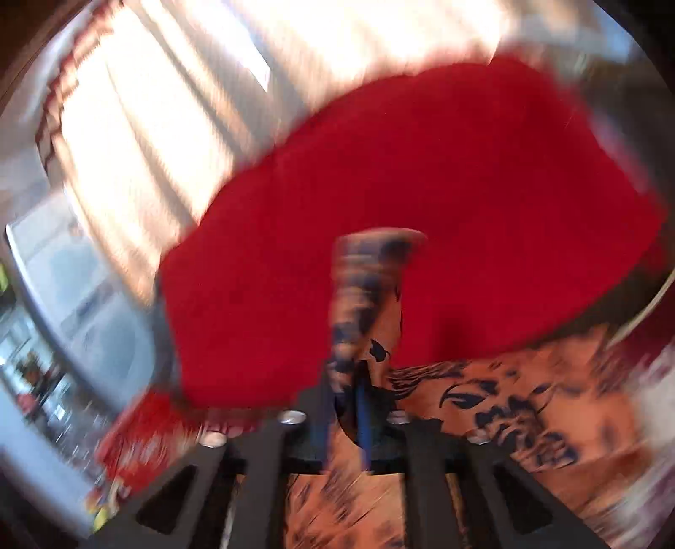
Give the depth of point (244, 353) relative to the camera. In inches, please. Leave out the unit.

22.9

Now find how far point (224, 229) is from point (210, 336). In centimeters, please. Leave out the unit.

28.5

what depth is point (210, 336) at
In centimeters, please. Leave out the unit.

62.9

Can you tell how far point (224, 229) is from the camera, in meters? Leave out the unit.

0.573

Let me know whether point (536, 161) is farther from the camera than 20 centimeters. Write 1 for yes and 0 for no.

1

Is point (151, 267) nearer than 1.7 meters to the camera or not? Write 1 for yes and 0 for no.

1

